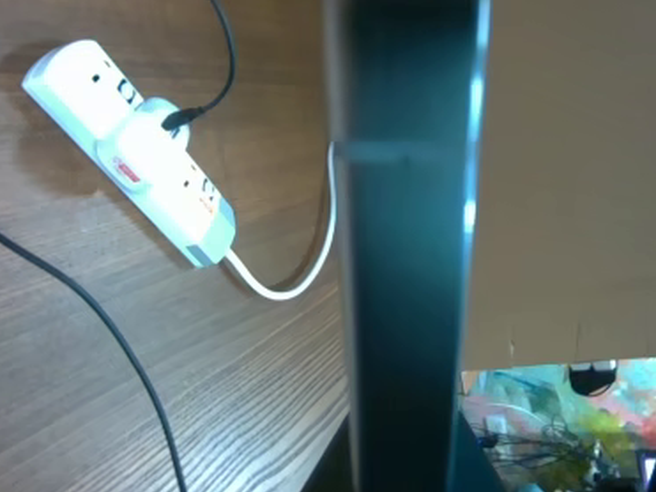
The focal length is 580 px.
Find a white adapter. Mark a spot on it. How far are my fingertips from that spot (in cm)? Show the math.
Where the fingertips would meet: pixel (403, 438), depth ≈ 9.5 cm
White adapter: pixel (76, 84), depth ≈ 40.5 cm
Ahead = object depth − fingertip depth = 40.5 − 9.5 = 31.0 cm
Right of the fingertips ≈ -23.6 cm
Down from the fingertips ≈ -14.1 cm
Total distance = √(ahead² + right² + down²) = √(31.0² + (-23.6)² + (-14.1)²) = 41.4 cm
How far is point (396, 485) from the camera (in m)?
0.062
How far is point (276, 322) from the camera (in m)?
0.614
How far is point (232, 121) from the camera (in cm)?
59.2
